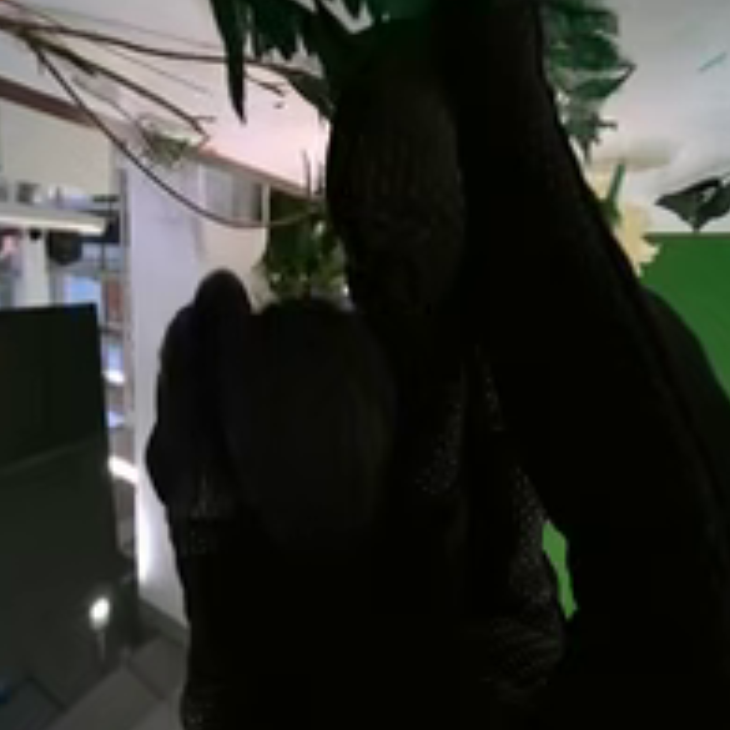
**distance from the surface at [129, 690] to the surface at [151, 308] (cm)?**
Around 160.2 cm.

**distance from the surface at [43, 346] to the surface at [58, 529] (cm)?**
Around 19.6 cm.

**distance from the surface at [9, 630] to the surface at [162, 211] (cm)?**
Around 259.9 cm.

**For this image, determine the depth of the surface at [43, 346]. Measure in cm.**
Around 77.9 cm.

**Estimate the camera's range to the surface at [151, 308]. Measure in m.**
Around 3.171 m.

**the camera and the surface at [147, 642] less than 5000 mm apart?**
Yes.

